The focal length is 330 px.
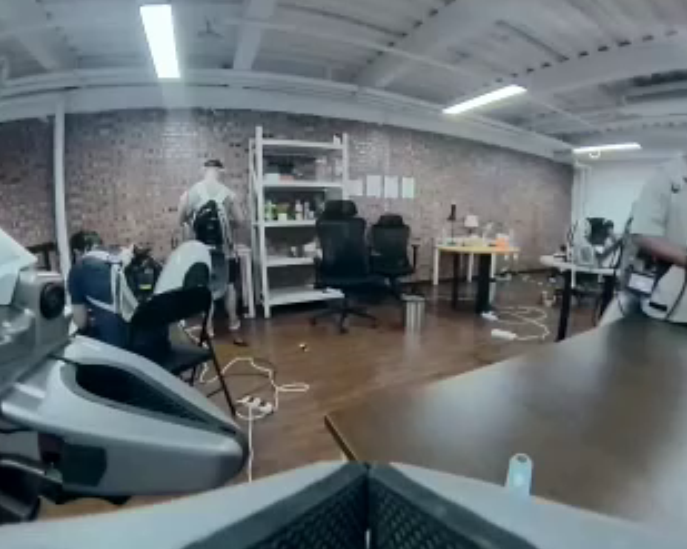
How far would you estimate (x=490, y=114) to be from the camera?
4.86m

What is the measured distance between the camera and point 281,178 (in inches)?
135.76

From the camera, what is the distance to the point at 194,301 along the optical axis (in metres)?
1.56

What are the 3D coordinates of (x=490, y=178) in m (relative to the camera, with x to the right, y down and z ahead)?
(2.361, -1.576, 5.065)

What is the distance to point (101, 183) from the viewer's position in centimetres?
328.1

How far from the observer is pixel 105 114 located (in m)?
3.21

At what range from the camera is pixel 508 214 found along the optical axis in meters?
5.31

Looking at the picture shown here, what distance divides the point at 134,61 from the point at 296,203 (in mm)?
2395

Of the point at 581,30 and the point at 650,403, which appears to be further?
the point at 581,30

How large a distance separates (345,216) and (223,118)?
6.192 ft

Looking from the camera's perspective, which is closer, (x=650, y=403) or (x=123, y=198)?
(x=650, y=403)

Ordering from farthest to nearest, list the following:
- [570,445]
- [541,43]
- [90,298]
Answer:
1. [541,43]
2. [90,298]
3. [570,445]

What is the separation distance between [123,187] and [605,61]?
18.021ft

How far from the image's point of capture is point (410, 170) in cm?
454.7

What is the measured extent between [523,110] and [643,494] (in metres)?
5.97

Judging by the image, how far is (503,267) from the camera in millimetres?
5355

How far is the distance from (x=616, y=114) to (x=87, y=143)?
7093 mm

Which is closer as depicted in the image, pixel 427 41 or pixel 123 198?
pixel 427 41

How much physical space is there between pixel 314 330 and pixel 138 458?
3139 mm

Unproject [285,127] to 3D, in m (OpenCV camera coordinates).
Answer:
(-0.718, -1.792, 3.936)

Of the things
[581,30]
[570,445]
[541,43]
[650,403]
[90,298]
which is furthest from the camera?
[541,43]

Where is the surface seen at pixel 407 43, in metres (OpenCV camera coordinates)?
(0.652, -2.485, 3.176)

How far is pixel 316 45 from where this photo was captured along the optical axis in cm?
336.3
